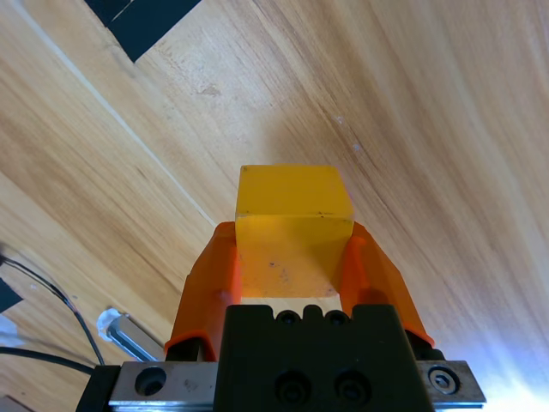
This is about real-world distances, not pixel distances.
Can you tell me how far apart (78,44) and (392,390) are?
0.21 metres

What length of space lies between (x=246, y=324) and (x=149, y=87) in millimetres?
153

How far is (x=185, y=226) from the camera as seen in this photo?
222 millimetres

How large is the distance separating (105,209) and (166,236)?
0.142 ft

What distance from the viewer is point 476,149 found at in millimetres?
184

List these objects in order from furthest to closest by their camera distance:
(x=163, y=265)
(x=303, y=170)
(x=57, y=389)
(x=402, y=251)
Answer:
1. (x=57, y=389)
2. (x=163, y=265)
3. (x=402, y=251)
4. (x=303, y=170)

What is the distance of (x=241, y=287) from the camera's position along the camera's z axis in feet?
0.42

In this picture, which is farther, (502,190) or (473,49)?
(502,190)

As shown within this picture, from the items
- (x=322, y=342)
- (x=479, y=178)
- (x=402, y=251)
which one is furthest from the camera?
(x=402, y=251)

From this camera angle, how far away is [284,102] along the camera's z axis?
180 mm

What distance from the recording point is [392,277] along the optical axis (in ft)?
0.34

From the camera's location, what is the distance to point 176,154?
0.652ft

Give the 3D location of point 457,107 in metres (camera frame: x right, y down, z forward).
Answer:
(0.096, -0.055, 0.174)

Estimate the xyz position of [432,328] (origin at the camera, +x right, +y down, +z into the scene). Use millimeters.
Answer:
(118, 86, 249)

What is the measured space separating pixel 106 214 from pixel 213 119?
0.327 ft

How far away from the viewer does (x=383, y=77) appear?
0.17 metres

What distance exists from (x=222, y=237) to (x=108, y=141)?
117 millimetres

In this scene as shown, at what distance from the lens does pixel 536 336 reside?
0.805ft

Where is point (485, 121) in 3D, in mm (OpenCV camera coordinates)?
(112, -49, 176)

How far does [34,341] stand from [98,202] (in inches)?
6.57

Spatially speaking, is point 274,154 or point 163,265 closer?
point 274,154

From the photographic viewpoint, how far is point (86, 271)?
0.25 metres
